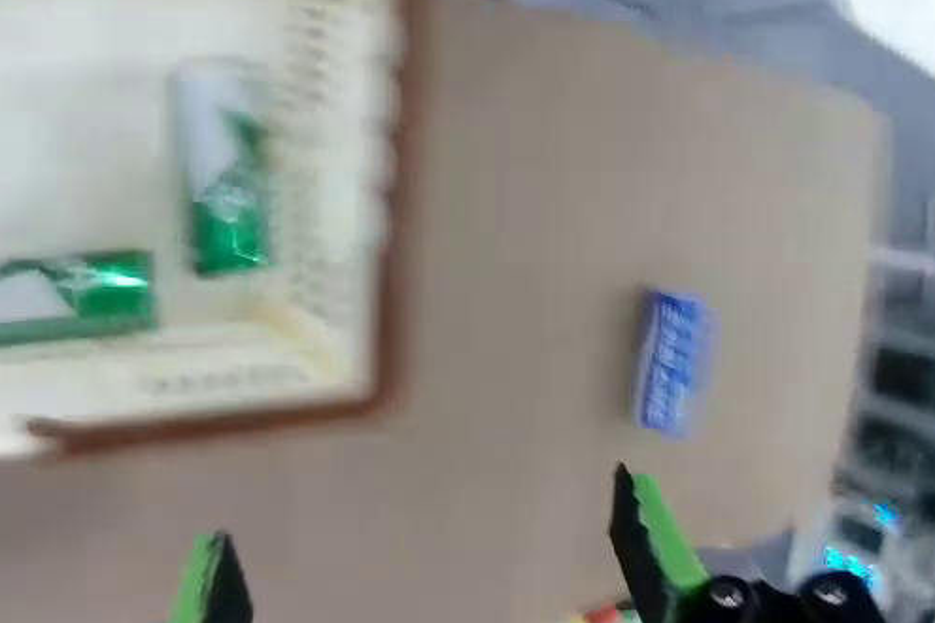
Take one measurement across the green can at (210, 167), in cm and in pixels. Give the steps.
True size ≈ 5.5 cm
Edges: (177, 169), (267, 164)
Apparent size = √((267 − 177)² + (169 − 164)²) = 90 px
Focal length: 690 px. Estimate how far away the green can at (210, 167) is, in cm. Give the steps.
Depth = focal length × true size / apparent size = 690 × 5.5 / 90 = 42.2 cm
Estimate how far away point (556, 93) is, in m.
0.522
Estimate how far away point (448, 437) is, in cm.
54.4
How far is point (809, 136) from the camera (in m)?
0.664
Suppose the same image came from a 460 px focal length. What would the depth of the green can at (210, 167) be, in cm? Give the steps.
Depth = focal length × true size / apparent size = 460 × 5.5 / 90 = 28.1 cm
